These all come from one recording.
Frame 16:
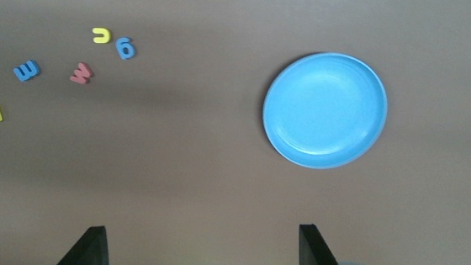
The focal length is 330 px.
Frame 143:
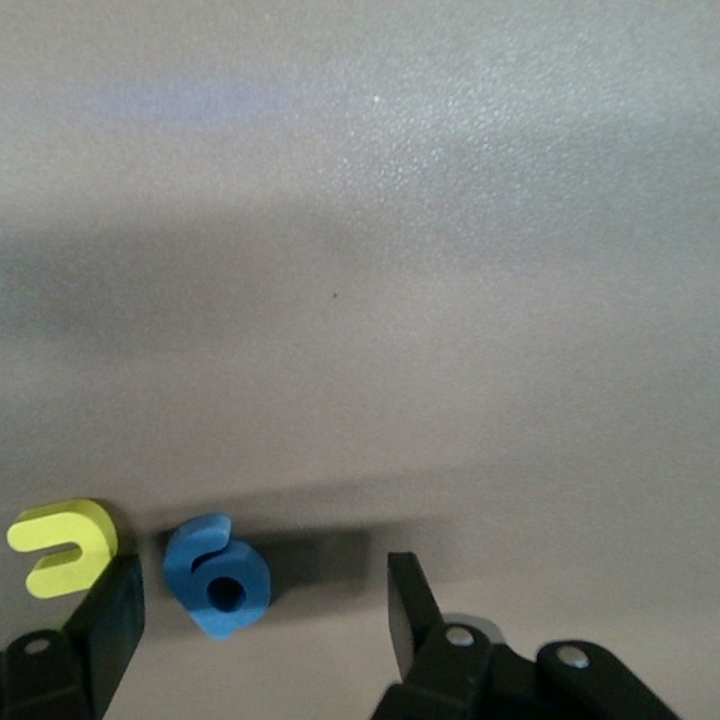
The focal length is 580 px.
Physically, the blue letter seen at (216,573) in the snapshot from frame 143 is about 0.034 metres in length.
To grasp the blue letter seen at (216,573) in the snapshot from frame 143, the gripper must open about 0.024 metres.
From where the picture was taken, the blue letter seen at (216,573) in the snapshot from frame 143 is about 0.155 metres away.
